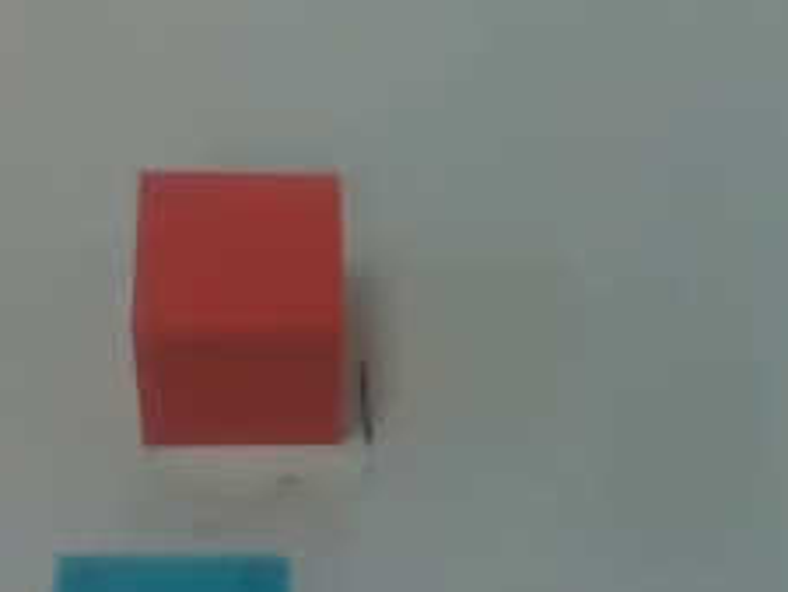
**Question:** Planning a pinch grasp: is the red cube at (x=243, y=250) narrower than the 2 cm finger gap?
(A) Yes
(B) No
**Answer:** B

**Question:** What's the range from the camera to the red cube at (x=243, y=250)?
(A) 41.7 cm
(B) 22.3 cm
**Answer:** A

